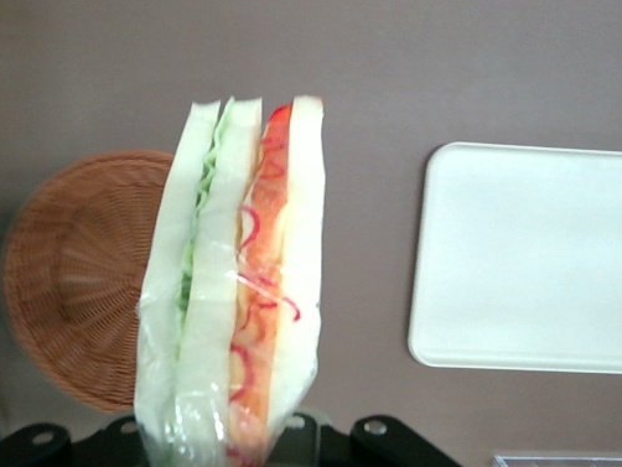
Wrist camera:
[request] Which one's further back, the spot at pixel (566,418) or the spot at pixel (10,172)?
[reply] The spot at pixel (566,418)
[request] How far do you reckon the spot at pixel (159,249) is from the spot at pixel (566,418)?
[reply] 643mm
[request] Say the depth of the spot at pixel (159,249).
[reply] 140mm
